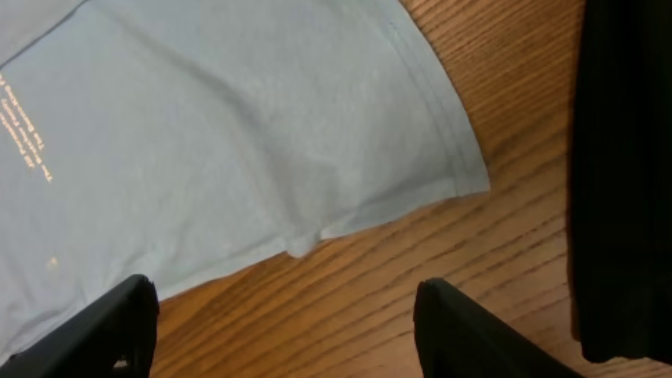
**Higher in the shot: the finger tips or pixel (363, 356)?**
In the shot, the finger tips appear higher than pixel (363, 356).

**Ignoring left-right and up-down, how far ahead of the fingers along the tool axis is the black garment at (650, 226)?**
The approach depth from the fingertips to the black garment at (650, 226) is about 9.0 centimetres.

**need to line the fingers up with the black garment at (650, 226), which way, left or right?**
The black garment at (650, 226) lies to the gripper's right.

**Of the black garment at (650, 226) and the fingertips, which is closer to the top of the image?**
The black garment at (650, 226) is nearer the top of the image than the fingertips.

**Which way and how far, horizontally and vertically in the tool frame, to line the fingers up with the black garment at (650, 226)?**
Aligning the claw with the black garment at (650, 226) in the gripper's own frame takes 15.9 centimetres to the right and 4.5 centimetres down.

